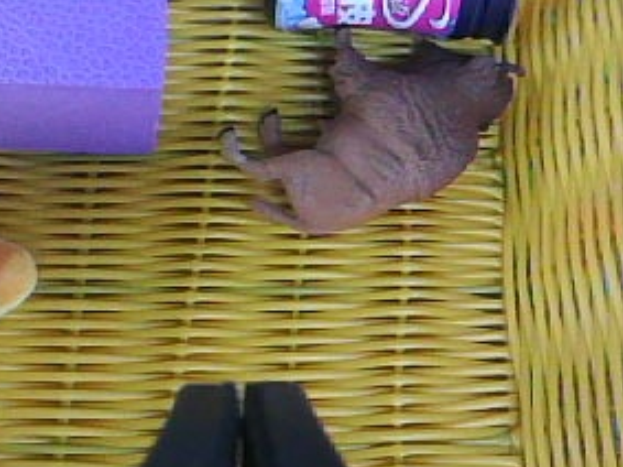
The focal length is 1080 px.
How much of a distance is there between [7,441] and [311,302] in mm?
102

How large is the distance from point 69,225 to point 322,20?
0.11 metres

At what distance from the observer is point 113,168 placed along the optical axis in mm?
354

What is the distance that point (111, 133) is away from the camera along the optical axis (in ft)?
1.09

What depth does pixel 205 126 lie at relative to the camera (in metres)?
0.36

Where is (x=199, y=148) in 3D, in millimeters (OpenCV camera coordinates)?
(-37, -28, 359)

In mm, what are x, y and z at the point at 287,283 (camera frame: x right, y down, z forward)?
(-8, 16, 349)

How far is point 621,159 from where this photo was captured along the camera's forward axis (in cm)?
32.9

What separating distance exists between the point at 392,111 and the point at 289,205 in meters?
0.04

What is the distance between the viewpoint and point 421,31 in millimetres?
359

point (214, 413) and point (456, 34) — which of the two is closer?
point (214, 413)

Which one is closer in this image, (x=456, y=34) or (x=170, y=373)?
(x=170, y=373)

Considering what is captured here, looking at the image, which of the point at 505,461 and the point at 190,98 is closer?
the point at 505,461

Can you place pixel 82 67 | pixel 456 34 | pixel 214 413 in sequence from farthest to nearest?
1. pixel 456 34
2. pixel 82 67
3. pixel 214 413

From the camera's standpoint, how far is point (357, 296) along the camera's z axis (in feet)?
1.15

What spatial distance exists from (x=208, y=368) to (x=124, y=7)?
0.11m

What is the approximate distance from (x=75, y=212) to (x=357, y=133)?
9.5 centimetres

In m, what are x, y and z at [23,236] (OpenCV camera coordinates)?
(-0.093, 0.001, 0.344)

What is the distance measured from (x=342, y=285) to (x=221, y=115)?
71 mm

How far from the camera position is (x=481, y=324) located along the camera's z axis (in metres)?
0.35

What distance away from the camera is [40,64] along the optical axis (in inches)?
11.81

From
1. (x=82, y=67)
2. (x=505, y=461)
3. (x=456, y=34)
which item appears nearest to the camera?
(x=82, y=67)

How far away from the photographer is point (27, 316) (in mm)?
335
